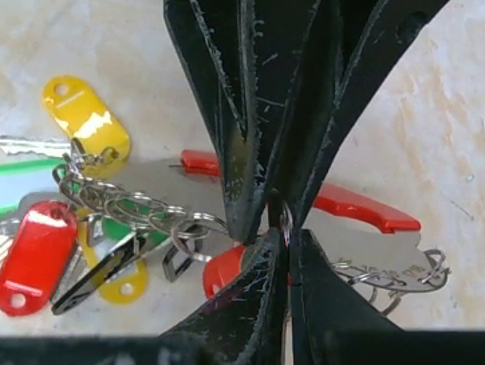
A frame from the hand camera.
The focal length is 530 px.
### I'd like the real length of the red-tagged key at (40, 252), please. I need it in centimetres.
5.0 centimetres

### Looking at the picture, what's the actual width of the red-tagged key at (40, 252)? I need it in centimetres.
2.2 centimetres

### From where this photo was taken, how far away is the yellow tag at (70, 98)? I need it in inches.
9.4 inches

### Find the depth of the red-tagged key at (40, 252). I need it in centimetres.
21.4 centimetres

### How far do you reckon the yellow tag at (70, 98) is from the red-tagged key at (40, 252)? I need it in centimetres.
7.1 centimetres

